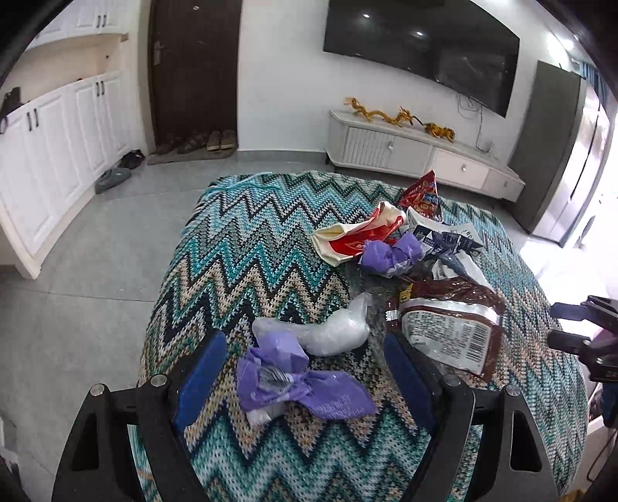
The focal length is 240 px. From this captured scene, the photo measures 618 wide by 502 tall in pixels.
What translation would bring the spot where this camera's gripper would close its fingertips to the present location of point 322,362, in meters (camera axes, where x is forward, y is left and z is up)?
(0.054, -0.015, -0.041)

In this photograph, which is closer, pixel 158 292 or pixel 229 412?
pixel 229 412

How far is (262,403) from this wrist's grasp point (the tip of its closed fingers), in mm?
57

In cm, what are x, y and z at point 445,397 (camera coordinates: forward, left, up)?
(6.1, -4.7, -4.3)

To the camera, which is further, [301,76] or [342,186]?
[301,76]

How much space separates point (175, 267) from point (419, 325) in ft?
0.783

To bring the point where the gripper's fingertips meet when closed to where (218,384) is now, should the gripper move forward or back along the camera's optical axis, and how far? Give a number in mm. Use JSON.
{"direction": "forward", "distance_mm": 29}

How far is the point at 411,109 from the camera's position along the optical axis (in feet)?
4.033

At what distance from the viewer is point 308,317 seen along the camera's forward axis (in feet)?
0.692

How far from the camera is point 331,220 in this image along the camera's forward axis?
12.40 inches

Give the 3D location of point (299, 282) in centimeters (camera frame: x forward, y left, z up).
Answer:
(23.7, 0.6, -1.4)

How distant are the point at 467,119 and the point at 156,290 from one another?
2.251 meters

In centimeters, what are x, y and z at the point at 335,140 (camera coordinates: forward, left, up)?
(123.9, -18.0, 75.1)

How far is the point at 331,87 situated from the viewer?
3.735 ft

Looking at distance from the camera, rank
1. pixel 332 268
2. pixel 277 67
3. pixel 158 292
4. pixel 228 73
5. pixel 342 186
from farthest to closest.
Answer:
pixel 228 73, pixel 277 67, pixel 158 292, pixel 342 186, pixel 332 268

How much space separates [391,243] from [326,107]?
55.12 inches

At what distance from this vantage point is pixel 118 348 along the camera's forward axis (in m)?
0.578

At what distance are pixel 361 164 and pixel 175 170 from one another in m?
1.289

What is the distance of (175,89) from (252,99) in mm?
1007

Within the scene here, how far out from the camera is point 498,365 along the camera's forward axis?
0.180 metres

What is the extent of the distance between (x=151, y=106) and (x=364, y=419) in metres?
2.540

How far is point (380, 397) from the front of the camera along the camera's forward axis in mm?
166

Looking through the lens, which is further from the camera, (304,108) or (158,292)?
(304,108)

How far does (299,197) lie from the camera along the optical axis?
343 millimetres

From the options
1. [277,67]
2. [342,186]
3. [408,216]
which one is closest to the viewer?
[408,216]

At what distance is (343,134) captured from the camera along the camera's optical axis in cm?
115.0

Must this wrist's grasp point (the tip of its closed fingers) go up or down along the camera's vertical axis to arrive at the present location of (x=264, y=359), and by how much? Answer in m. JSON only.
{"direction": "down", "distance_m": 0.022}
